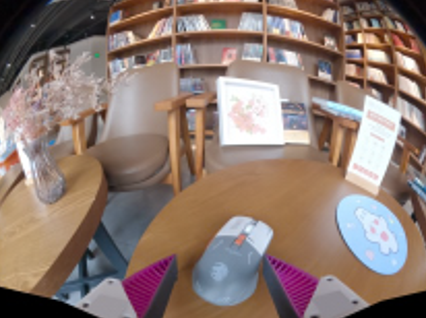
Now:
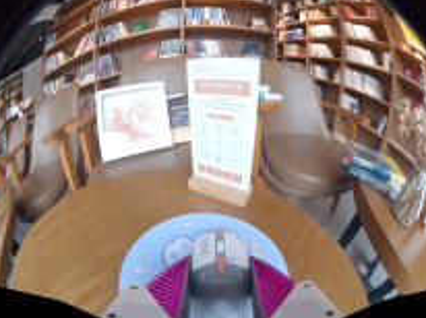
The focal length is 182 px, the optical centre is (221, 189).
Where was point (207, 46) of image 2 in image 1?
[287, 56]
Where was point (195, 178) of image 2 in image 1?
[349, 172]
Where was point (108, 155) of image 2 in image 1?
[228, 140]
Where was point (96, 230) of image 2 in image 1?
[294, 197]
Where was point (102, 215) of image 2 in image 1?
[292, 186]
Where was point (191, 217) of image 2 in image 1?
[356, 197]
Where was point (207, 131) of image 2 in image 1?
[368, 143]
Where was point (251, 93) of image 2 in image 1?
[394, 130]
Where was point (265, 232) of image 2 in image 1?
[389, 211]
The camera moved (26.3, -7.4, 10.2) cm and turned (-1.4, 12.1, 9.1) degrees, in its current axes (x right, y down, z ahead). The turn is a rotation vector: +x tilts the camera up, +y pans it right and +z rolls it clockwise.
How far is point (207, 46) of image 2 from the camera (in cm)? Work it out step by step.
Same point in image 1: (287, 56)
Lens distortion: too large to triangulate
Depth ≈ 122.0 cm
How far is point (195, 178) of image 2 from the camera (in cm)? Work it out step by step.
Same point in image 1: (349, 172)
Lens distortion: too large to triangulate
Depth ≈ 31.2 cm
